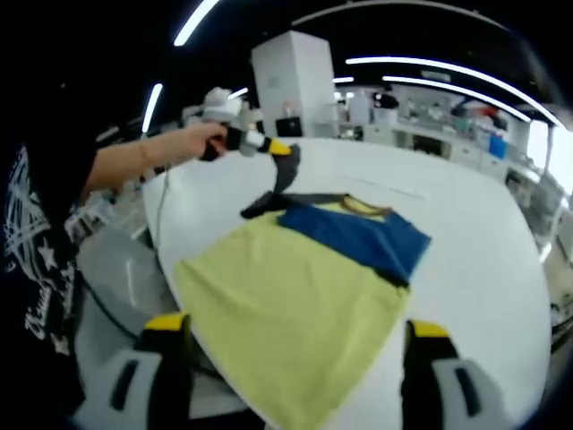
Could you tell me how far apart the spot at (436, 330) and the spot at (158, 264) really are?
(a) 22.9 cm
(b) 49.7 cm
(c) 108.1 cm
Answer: (b) 49.7 cm
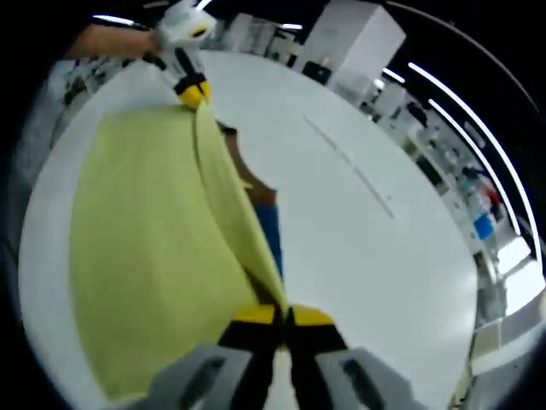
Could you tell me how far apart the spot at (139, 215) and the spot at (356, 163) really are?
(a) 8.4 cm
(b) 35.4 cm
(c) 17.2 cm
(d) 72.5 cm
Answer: (b) 35.4 cm
